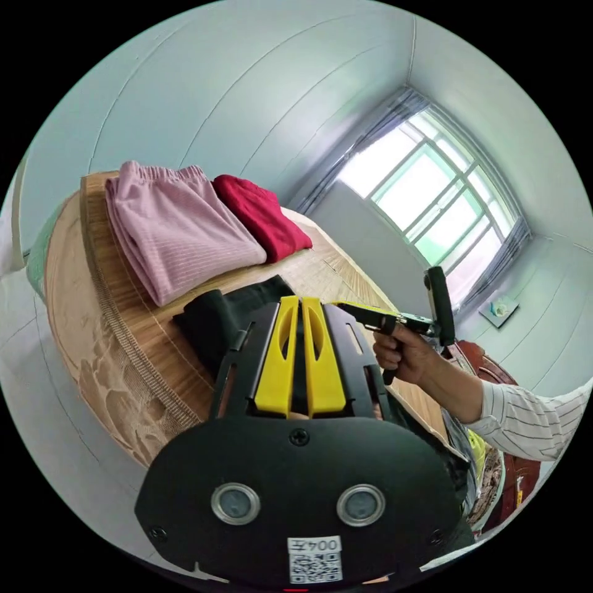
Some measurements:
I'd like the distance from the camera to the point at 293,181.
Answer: 265.0 cm
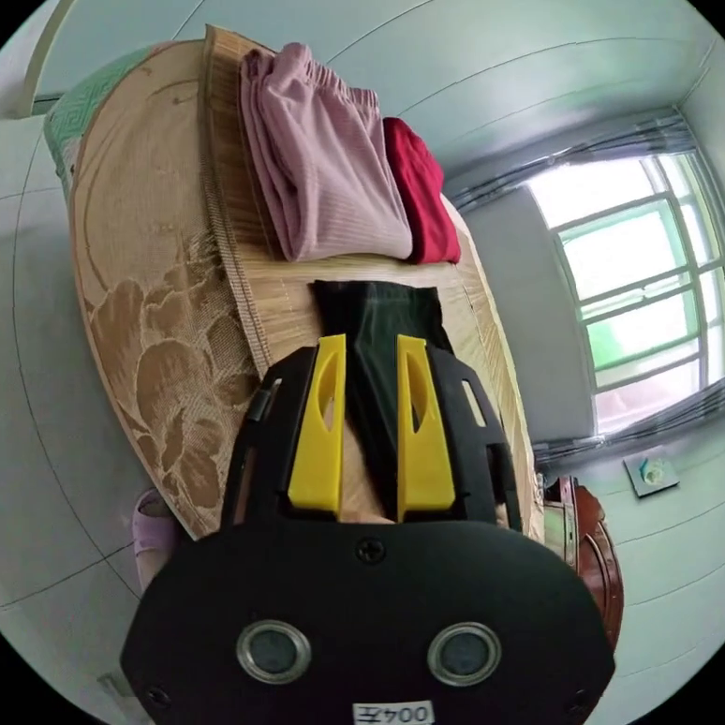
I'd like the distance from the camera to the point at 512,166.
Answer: 232.9 cm
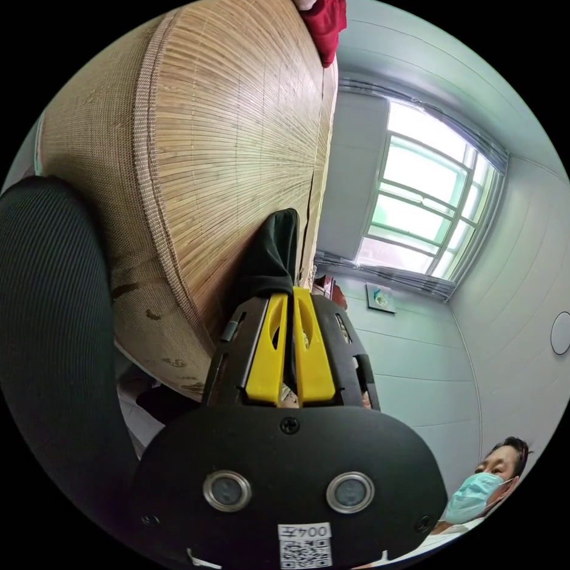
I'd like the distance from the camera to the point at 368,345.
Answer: 253.6 cm
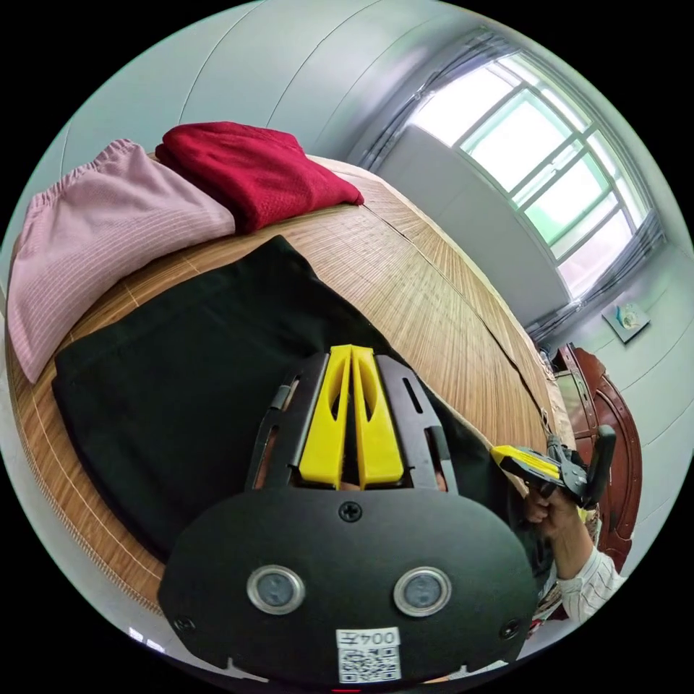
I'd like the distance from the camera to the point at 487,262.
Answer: 235.0 cm
